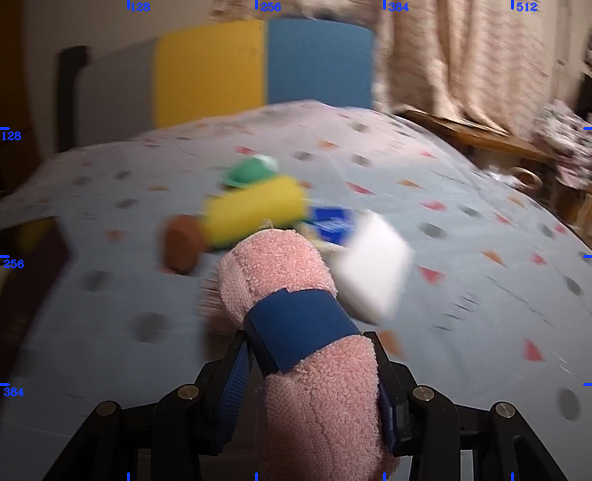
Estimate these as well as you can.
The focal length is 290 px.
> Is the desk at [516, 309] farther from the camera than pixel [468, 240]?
Nope.
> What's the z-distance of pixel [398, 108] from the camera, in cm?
104.9
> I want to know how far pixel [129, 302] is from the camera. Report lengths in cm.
22.1
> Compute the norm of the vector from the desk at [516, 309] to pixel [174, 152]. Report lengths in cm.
66.2
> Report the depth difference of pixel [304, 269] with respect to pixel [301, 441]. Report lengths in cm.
5.5
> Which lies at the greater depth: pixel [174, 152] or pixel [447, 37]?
pixel [447, 37]
